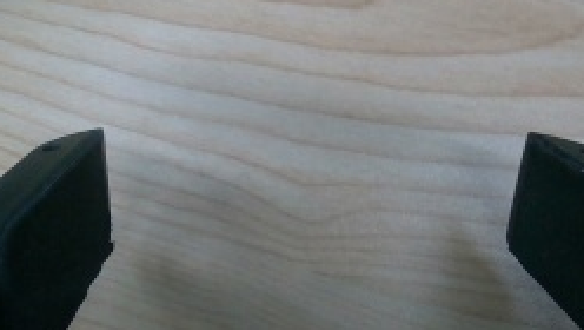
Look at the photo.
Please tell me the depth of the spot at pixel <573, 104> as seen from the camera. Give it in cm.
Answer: 12.9 centimeters
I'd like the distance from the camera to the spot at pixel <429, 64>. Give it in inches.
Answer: 5.2 inches
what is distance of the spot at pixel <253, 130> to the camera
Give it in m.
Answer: 0.125 meters
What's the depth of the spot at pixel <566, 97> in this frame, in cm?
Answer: 13.0 centimeters
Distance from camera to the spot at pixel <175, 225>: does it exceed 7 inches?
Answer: no
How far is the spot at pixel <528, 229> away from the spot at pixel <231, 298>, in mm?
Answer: 59 millimeters
